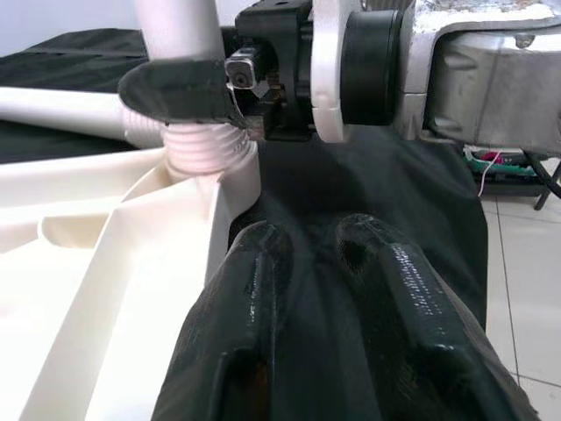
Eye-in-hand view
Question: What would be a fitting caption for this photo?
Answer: A robot gripper reaches toward a white plastic frame beside another robotic arm.

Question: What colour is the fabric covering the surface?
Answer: Black

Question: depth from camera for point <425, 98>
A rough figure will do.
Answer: 12 cm.

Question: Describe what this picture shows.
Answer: Two dark gripper fingers point forward over black fabric, next to a white plastic structure with a threaded post, while another robot arm with a black gripper reaches in from the right.

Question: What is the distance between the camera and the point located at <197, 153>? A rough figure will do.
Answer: 17 cm.

